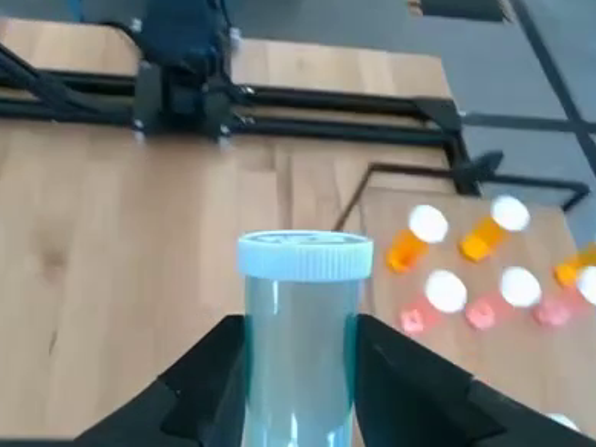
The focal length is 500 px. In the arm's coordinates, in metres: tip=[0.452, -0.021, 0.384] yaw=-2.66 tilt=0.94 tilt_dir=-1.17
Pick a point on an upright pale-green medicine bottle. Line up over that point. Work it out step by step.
Upright pale-green medicine bottle: pixel (302, 374)
Where the gripper would land: (289, 340)
Gap right in the picture ≈ 0.000 m
Gap up in the picture ≈ -0.011 m
Picture right, in the arm's axes = (cos(yaw), sin(yaw)) = (cos(-2.66), sin(-2.66)) = (-0.886, -0.463)
Picture up, in the arm's axes = (-sin(yaw), cos(yaw)) = (0.463, -0.886)
Move = gap right × picture right + gap up × picture up = 0.000 × (-0.886, -0.463) + (-0.011) × (0.463, -0.886) = (-0.005, 0.010) m
Goal = tip + move = (0.452, -0.021) + (-0.005, 0.010) = (0.447, -0.011) m
Length of the move = √((-0.005)² + 0.010²) = 0.011 m
Already lined up (within 0.02 m)? 0.011 < 0.02, so yes
